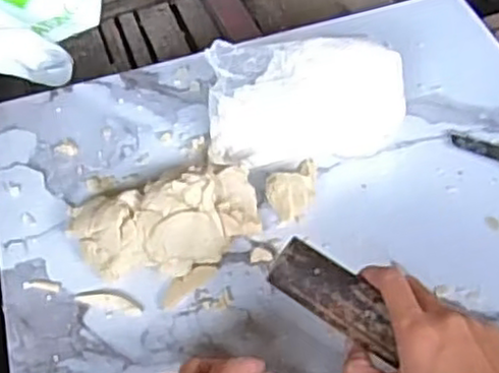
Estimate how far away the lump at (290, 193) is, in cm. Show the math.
Edges: (289, 169), (289, 223)
True span ≈ 4.5 cm
Apparent span = 223 − 169 = 54 px
Focal length ≈ 710 px
Distance from the camera = focal length × true span ÷ apparent span = 710 × 4.5 ÷ 54 = 59.2 cm
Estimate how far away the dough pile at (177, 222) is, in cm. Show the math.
Edges: (81, 256), (258, 199)
True span ≈ 14.7 cm
Apparent span = √((258 − 81)² + (256 − 199)²) = 186 px
Distance from the camera = focal length × true span ÷ apparent span = 710 × 14.7 ÷ 186 = 56.1 cm
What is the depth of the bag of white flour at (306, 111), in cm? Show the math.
Edges: (208, 106), (405, 93)
True span ≈ 16.8 cm
Apparent span = √((405 − 208)² + (106 − 93)²) = 197 px
Distance from the camera = focal length × true span ÷ apparent span = 710 × 16.8 ÷ 197 = 60.5 cm
